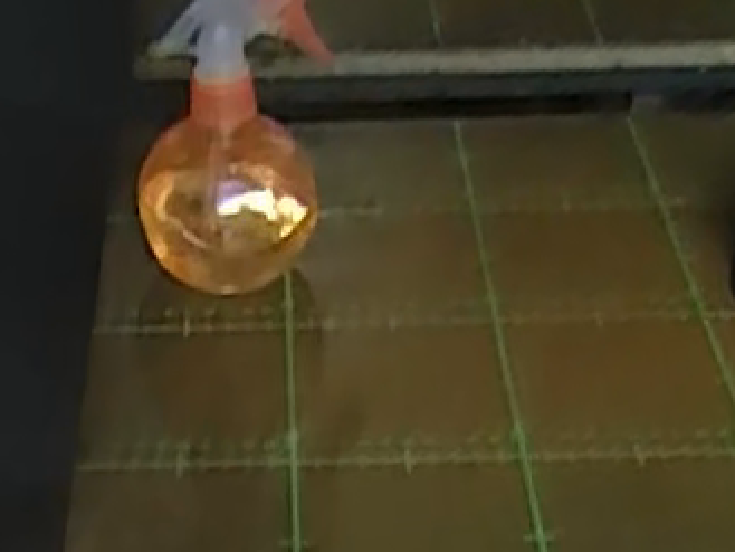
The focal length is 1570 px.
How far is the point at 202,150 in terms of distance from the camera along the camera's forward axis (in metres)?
0.738

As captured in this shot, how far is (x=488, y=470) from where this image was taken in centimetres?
68.3

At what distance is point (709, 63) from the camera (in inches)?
38.98

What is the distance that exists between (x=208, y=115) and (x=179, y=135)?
0.075 ft

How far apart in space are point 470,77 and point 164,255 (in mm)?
284

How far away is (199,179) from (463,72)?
0.942 feet

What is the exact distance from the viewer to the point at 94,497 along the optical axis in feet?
2.196

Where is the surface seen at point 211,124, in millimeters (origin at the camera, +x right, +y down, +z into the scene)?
(-73, -70, 727)

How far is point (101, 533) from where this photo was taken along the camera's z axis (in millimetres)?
652

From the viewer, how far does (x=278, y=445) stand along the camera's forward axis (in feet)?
2.239

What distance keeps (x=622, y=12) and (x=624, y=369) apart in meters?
0.379

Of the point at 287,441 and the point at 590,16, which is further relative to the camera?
the point at 590,16

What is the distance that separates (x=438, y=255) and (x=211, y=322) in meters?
0.136

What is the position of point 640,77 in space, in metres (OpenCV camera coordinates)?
(0.170, -0.124, 1.009)

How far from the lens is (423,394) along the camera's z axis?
79.0 cm

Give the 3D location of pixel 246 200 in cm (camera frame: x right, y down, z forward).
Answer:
(-5.8, -3.6, 75.4)

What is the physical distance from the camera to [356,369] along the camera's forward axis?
787 millimetres

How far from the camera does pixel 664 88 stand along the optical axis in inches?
39.21

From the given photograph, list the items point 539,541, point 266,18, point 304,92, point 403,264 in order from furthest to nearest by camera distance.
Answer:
1. point 304,92
2. point 403,264
3. point 266,18
4. point 539,541

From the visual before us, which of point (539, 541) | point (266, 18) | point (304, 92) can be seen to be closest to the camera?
point (539, 541)

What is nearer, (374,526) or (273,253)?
(374,526)

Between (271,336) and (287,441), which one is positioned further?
(271,336)

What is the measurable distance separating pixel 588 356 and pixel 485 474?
0.122 m
